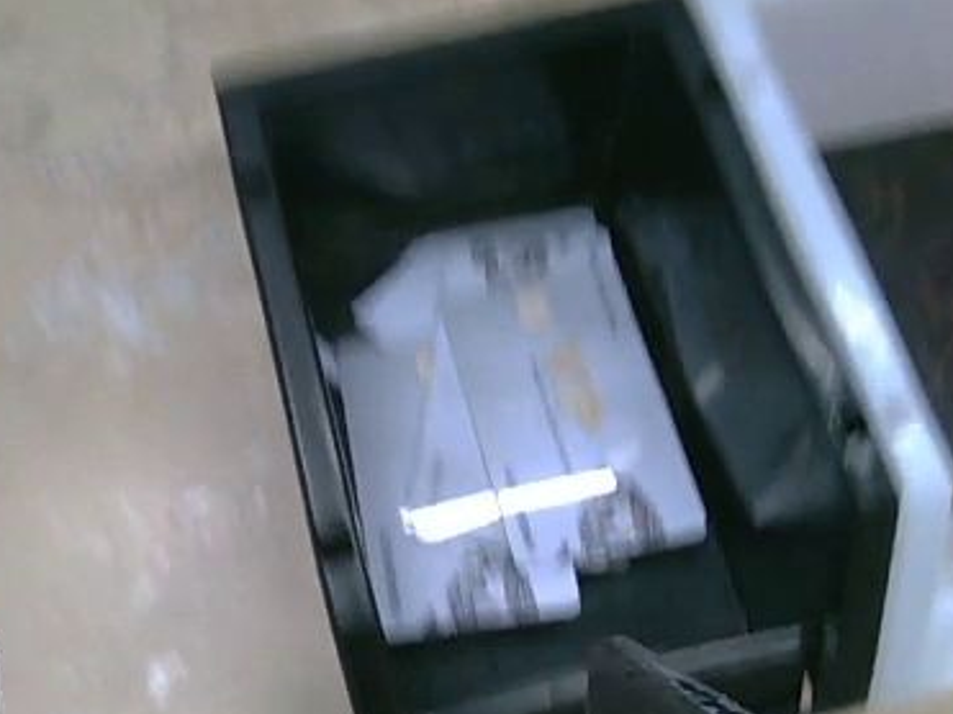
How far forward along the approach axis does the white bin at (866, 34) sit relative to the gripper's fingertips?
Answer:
approx. 0.187 meters
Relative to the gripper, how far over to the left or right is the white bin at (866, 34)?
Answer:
right: 0.149 meters
